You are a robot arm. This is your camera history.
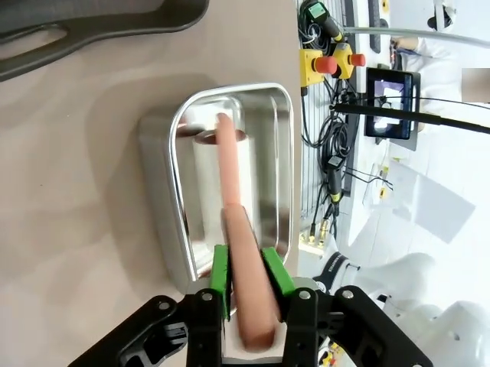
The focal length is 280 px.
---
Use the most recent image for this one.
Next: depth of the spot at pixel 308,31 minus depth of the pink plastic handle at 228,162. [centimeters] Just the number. 38.4
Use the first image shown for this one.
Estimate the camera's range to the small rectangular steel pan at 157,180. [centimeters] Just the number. 18.0
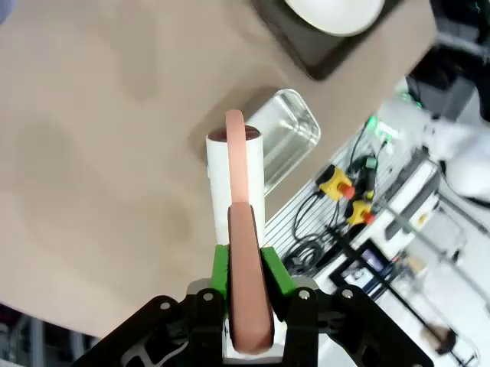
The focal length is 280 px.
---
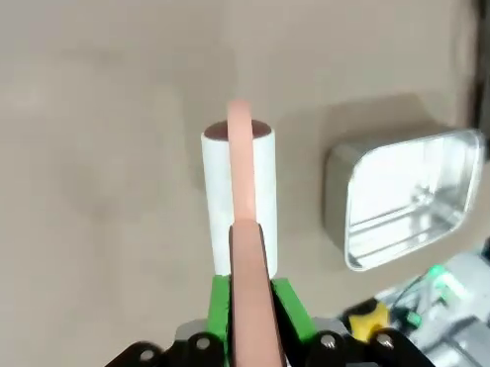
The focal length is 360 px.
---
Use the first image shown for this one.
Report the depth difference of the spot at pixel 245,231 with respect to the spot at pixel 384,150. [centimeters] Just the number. -107.4
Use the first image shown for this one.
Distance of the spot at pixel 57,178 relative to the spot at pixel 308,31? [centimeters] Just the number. 60.4
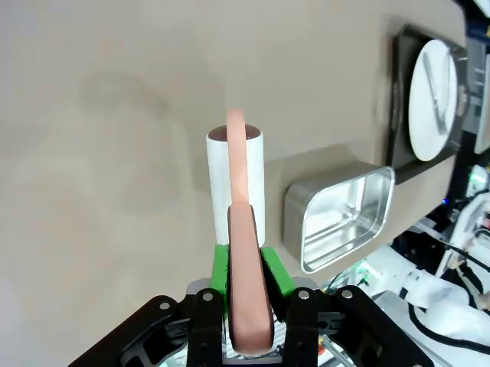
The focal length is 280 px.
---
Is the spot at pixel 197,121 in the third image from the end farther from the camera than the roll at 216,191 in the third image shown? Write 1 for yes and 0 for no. 1
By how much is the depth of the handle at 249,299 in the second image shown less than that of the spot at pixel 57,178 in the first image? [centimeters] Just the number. 3.7
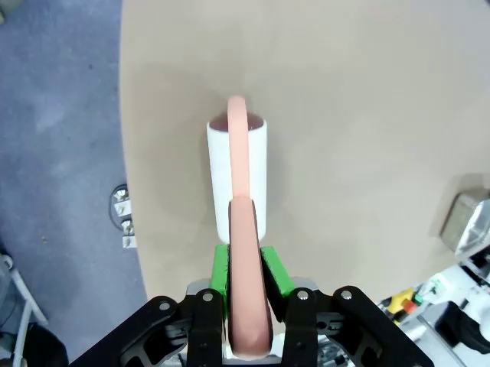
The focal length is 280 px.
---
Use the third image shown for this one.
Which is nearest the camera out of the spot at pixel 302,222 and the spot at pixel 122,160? spot at pixel 122,160
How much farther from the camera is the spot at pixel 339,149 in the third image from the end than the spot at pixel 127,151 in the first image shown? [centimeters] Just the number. 14.5
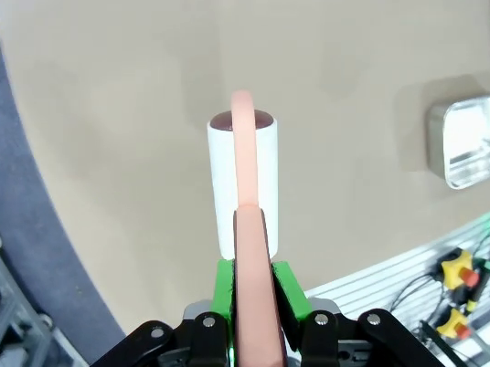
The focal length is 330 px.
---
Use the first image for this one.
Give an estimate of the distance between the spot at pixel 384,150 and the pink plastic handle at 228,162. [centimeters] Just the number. 126.8
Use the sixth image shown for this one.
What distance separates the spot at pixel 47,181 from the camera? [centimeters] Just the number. 37.4
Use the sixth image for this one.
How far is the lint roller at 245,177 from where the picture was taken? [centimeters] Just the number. 17.9
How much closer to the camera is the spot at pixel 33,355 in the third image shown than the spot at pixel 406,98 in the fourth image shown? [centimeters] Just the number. 10.7
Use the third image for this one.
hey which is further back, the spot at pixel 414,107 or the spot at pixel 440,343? spot at pixel 440,343
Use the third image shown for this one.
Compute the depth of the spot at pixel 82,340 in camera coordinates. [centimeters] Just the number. 32.3
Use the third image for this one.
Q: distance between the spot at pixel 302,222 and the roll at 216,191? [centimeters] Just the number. 18.6
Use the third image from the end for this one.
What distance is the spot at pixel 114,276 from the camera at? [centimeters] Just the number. 28.3
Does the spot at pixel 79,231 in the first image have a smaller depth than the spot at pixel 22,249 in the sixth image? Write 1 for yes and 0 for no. 1
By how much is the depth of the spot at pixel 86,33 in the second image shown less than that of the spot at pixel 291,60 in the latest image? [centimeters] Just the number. 11.0
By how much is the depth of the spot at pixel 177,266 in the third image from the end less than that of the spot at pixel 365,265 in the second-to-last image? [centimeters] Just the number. 7.6
